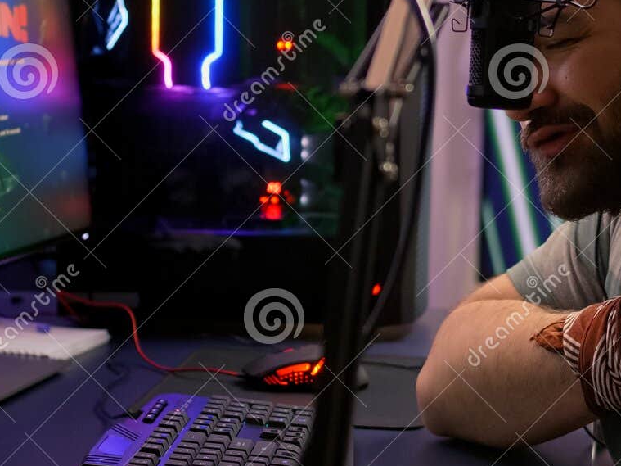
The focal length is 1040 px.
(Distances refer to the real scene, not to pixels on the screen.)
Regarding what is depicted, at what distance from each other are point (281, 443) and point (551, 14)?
50 centimetres

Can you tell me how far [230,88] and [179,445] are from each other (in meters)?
0.67

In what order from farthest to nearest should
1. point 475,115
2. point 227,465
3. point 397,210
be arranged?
point 475,115, point 227,465, point 397,210

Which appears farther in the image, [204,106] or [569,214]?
[204,106]

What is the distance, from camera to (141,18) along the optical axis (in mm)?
1575

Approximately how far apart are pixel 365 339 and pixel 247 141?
1090mm

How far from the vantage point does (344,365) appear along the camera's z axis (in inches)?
19.1

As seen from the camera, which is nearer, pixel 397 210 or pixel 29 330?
pixel 397 210

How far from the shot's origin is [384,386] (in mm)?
1357

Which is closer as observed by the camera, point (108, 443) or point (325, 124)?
point (108, 443)

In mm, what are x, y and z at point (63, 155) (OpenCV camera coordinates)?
(-362, -115, 1559)

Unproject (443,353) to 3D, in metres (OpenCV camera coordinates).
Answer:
(0.16, 0.15, 1.26)

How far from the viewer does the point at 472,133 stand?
2.09m

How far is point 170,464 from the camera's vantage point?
39.6 inches

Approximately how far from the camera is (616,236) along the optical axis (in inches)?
51.0

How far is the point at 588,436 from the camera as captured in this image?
1.21 metres

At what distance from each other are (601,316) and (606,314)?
1 cm

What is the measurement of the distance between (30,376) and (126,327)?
26cm

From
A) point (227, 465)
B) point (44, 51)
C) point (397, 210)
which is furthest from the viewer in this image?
point (44, 51)

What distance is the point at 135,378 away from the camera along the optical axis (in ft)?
4.49

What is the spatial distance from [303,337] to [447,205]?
0.66 metres

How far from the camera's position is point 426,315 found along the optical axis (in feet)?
5.65

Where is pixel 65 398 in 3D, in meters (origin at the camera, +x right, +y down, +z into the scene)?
(-0.29, 0.20, 1.29)
